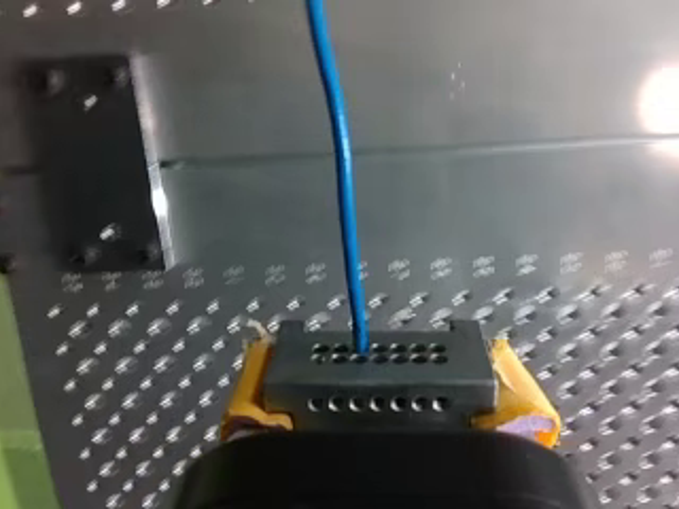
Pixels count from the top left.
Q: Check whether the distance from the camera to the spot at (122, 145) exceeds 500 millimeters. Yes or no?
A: No
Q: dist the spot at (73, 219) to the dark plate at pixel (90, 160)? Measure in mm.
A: 30 millimeters
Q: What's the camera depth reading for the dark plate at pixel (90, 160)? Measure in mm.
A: 300 millimeters
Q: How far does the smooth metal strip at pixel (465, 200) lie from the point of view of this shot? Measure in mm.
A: 291 millimeters
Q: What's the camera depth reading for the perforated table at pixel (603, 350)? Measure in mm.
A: 302 millimeters
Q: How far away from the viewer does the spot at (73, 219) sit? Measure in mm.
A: 309 millimeters
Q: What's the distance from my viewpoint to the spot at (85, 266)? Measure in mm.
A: 311 millimeters
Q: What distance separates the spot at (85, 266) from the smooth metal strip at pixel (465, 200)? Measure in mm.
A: 182 millimeters
